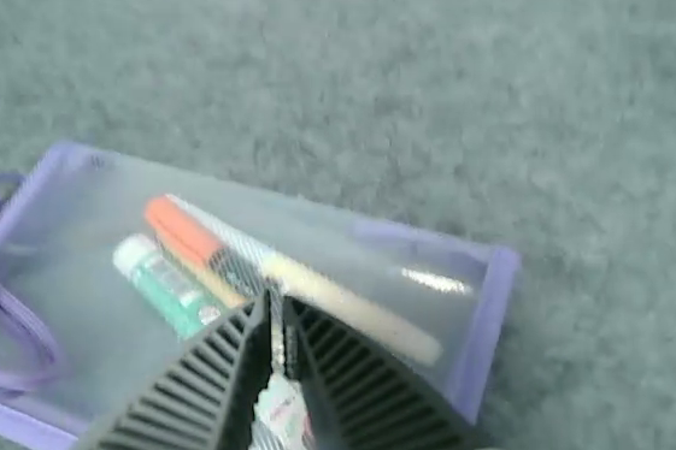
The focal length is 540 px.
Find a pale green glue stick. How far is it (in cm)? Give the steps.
Position in the image: (170, 290)
Opposite edges: (148, 301), (179, 269)
Size in the image = sqrt((179 - 148)^2 + (301 - 269)^2) = 45 px
Real size: about 1.9 cm
Distance = focal length * real size / size in the image = 540 * 1.9 / 45 = 22.8 cm
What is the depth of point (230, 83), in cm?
31.5
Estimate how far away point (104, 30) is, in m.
0.344
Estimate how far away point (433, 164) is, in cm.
27.8
